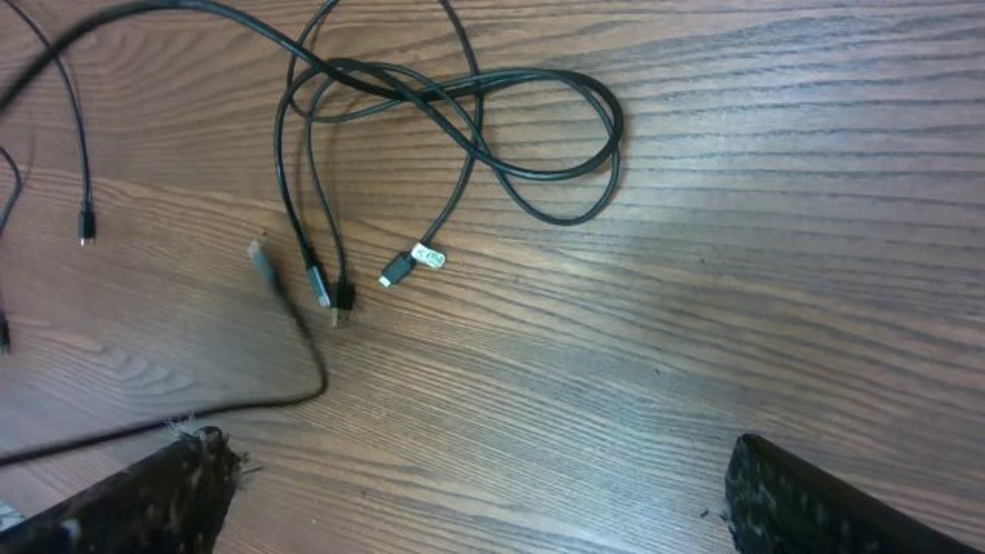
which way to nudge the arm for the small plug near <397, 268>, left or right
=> left
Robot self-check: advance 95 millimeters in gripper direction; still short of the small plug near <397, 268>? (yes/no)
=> yes
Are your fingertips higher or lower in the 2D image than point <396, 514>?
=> higher
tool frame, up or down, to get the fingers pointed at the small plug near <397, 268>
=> down
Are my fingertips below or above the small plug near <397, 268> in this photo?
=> below
